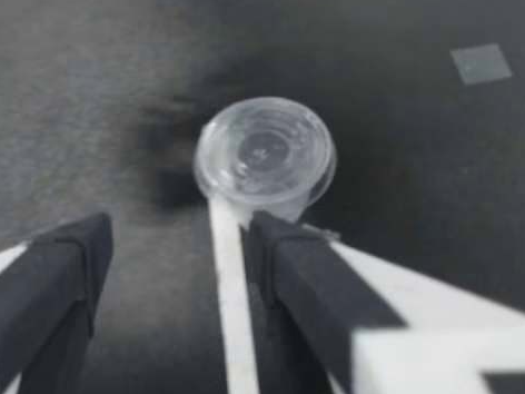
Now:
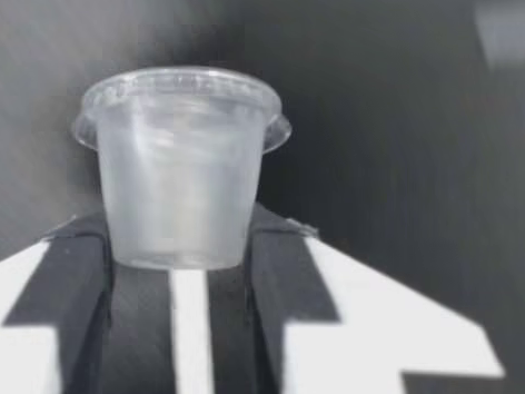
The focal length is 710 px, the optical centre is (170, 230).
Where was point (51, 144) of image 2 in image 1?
[116, 168]
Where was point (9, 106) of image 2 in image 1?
[80, 143]
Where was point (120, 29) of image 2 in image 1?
[165, 81]
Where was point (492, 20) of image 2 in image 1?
[462, 52]
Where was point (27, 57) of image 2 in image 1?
[92, 106]
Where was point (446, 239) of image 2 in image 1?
[440, 217]
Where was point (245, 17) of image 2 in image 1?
[264, 64]
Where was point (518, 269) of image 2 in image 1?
[502, 236]
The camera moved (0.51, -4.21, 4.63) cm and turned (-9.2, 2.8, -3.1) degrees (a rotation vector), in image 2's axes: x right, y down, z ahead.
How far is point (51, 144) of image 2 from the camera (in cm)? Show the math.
Match in image 1: (116, 168)
Lens distortion: small
With the camera's turn undone = (116, 168) rotated by (9.2, -2.8, 3.1) degrees = (86, 46)
Parallax in y = 46 - 144 = -98 px
Pixels from centre = 46 - 230 = -184 px
Depth = (focal length · move down - pixels from centre · move ahead) / parallax = (710 · (-4.21) - (-184) · 4.63) / (-98) = (-2989.1 - (-851.92)) / (-98) = -2137.18 / (-98) = 21.8 cm
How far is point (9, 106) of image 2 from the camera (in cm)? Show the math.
Match in image 1: (80, 143)
Lens distortion: small
With the camera's turn undone = (80, 143) rotated by (9.2, -2.8, 3.1) degrees = (49, 17)
Parallax in y = 17 - 106 = -89 px
Pixels from centre = 17 - 230 = -213 px
Depth = (focal length · move down - pixels from centre · move ahead) / parallax = (710 · (-4.21) - (-213) · 4.63) / (-89) = (-2989.1 - (-986.19)) / (-89) = -2002.91 / (-89) = 22.5 cm
